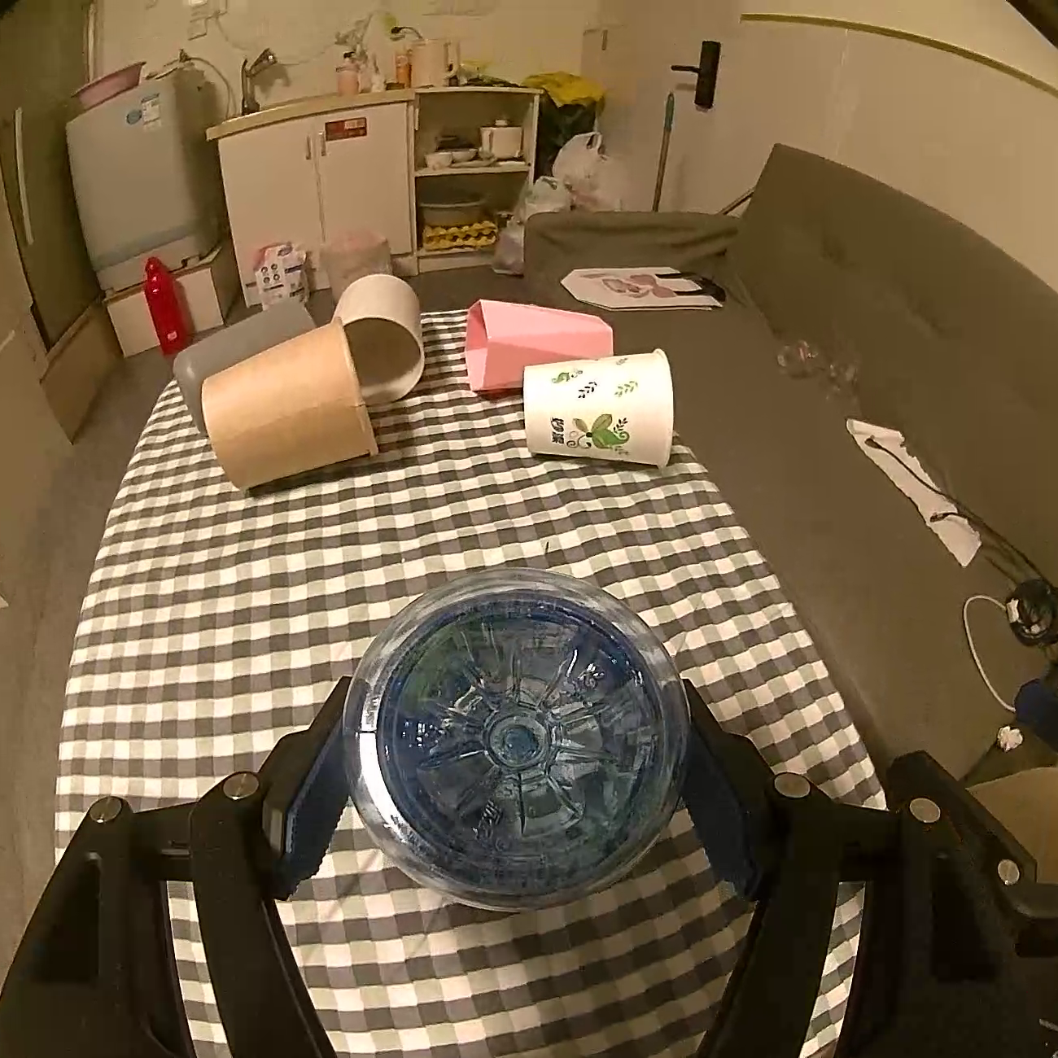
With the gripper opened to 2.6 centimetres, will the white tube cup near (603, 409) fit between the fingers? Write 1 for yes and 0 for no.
0

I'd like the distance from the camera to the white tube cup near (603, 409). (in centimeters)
26

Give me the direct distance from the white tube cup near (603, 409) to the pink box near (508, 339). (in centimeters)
9

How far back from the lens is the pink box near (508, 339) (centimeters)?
30

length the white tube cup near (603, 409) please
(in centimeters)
8

